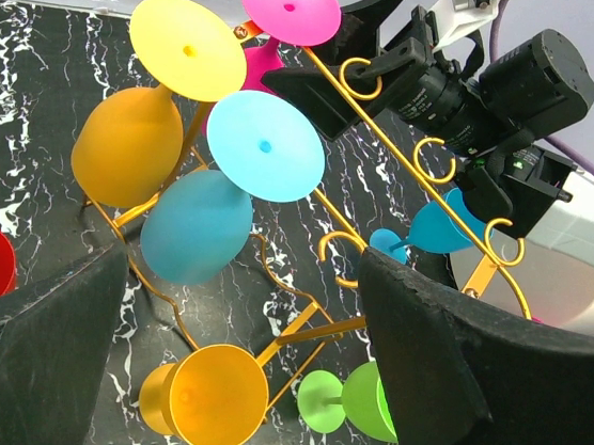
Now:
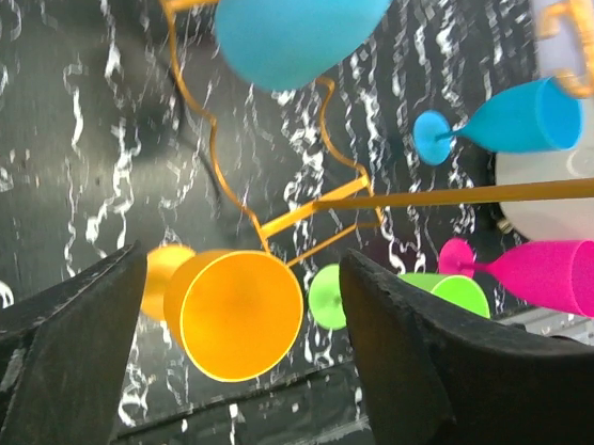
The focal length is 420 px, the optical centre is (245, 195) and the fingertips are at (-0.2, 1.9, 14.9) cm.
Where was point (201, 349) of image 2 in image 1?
[194, 436]
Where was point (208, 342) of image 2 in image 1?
[200, 433]
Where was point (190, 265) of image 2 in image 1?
[173, 366]
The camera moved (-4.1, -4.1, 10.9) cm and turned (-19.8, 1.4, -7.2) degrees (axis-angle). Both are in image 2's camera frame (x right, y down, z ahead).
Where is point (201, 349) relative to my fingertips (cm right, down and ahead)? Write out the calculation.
Same point in image 1: (194, 436)
Lens distortion: small
Without the rotation = (194, 436) rotated by (19.8, -1.4, 7.2) degrees = (172, 263)
Shift in y = 263 - 349 = -86 px
Pixels from centre = 263 - 195 = 68 px
Depth = (focal length × move down - pixels from centre × move ahead) / shift = (420 × (-4.1) - 68 × 10.9) / (-86) = (-1722 - 741.2) / (-86) = -2463.2 / (-86) = 28.6 cm
Right of the camera = (x - centre x) × depth / focal length = (201 - 245) × 28.6 / 420 = -3.0 cm
Down from the camera = (y - centre y) × depth / focal length = (349 - 195) × 28.6 / 420 = 10.5 cm
Offset = (right, down, depth) - fingertips = (-3.0, 10.5, 28.6) - (-0.2, 1.9, 14.9) = (-2.8, 8.6, 13.7) cm
Would the fingertips close on that exact spot? no
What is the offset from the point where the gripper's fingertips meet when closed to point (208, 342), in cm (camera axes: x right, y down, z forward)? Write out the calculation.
Same point in image 1: (200, 433)
Lens distortion: small
Without the rotation = (200, 433) rotated by (19.8, -1.4, 7.2) degrees = (178, 261)
Shift in y = 261 - 342 = -81 px
Pixels from centre = 261 - 195 = 66 px
Depth = (focal length × move down - pixels from centre × move ahead) / shift = (420 × (-4.1) - 66 × 10.9) / (-81) = (-1722 - 719.4) / (-81) = -2441.4 / (-81) = 30.1 cm
Right of the camera = (x - centre x) × depth / focal length = (208 - 245) × 30.1 / 420 = -2.7 cm
Down from the camera = (y - centre y) × depth / focal length = (342 - 195) × 30.1 / 420 = 10.5 cm
Offset = (right, down, depth) - fingertips = (-2.7, 10.5, 30.1) - (-0.2, 1.9, 14.9) = (-2.5, 8.6, 15.2) cm
Would the fingertips close on that exact spot? no
